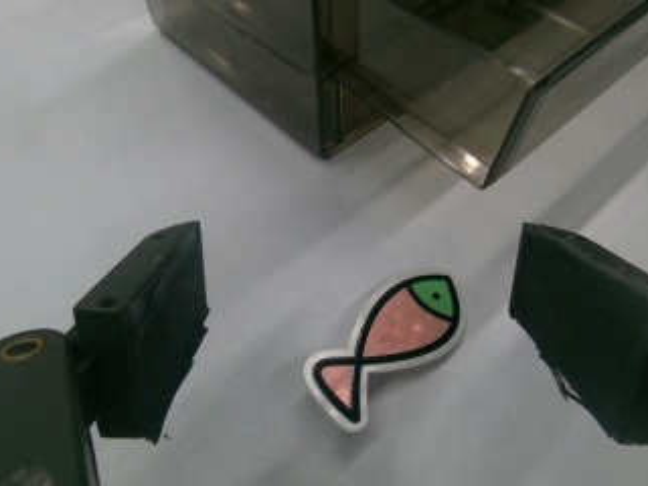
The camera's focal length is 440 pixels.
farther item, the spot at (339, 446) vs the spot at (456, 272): the spot at (456, 272)
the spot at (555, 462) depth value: 0.105 metres
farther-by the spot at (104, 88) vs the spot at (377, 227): 0.051 metres
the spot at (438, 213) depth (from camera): 0.150 metres
